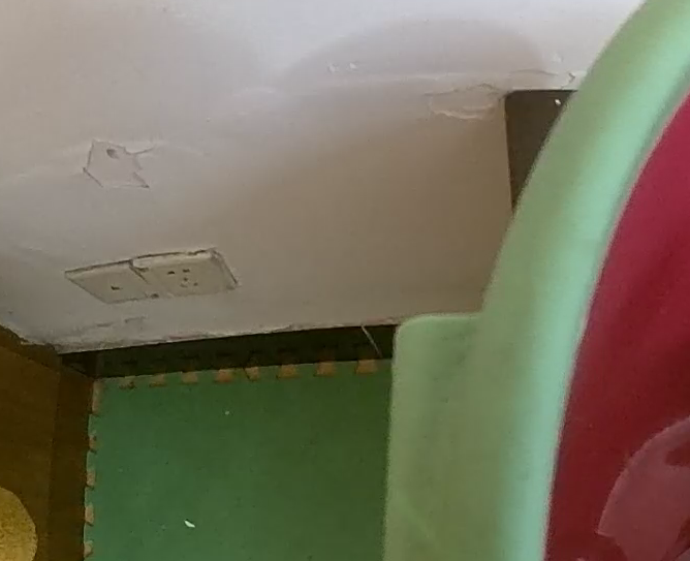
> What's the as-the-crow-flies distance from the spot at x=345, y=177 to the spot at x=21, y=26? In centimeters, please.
Around 23.2 centimeters.
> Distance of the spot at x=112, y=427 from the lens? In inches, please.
Roughly 30.6 inches.
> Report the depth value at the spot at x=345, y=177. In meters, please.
Roughly 0.424 meters from the viewpoint.
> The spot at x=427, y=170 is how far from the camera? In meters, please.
The spot at x=427, y=170 sits about 0.417 meters away.
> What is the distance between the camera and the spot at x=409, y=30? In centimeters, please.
Its depth is about 31.6 centimeters.
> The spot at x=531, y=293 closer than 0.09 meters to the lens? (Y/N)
Y.
